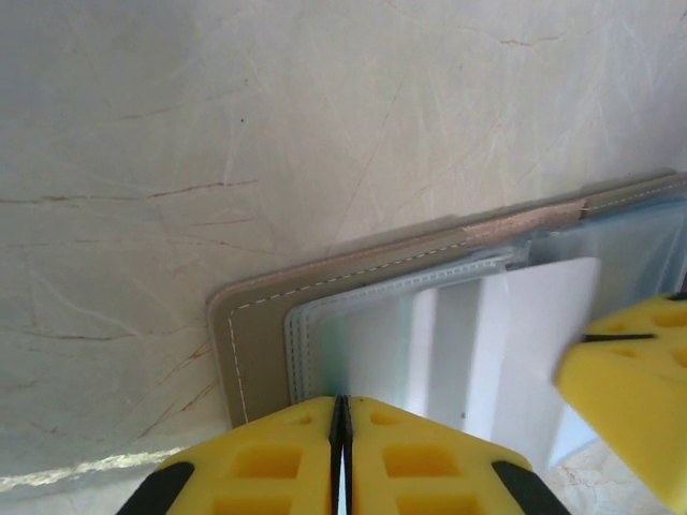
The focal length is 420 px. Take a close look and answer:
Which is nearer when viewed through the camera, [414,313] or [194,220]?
[194,220]

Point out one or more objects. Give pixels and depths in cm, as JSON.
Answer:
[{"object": "pale card", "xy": [537, 343], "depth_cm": 11.8}]

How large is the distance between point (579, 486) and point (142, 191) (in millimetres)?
265

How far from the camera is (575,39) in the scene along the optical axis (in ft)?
0.301

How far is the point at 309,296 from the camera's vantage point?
8.3 cm

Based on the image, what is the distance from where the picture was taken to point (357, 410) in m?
0.080

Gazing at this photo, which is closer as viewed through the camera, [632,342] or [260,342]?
[260,342]

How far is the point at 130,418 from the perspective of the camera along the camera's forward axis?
0.078 m

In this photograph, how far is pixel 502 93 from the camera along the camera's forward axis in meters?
0.088

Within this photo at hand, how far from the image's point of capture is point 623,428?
0.342ft

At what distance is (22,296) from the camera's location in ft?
0.200

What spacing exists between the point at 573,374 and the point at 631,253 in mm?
47

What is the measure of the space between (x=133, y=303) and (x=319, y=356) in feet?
0.123

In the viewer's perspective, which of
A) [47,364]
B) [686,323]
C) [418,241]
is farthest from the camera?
[686,323]

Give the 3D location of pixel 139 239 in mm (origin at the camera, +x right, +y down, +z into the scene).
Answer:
(-31, -3, 65)

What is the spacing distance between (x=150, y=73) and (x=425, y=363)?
0.270 feet

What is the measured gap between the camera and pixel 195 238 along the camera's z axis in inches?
2.74

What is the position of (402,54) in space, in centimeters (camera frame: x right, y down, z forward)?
(1.1, -3.6, 7.4)
